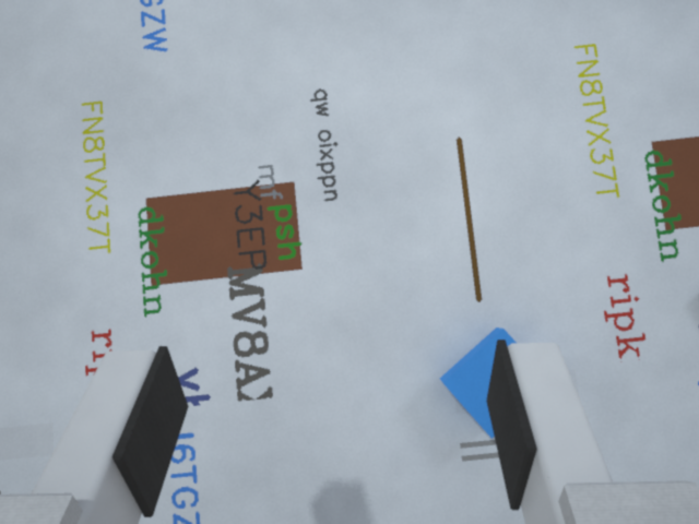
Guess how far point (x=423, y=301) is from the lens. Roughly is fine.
23 centimeters.
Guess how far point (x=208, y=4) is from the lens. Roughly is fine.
25 centimeters.
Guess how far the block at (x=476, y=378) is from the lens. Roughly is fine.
21 centimeters.
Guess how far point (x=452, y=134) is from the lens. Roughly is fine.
23 centimeters.
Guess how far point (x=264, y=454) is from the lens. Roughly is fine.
22 centimeters.
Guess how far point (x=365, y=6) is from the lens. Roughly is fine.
24 centimeters.
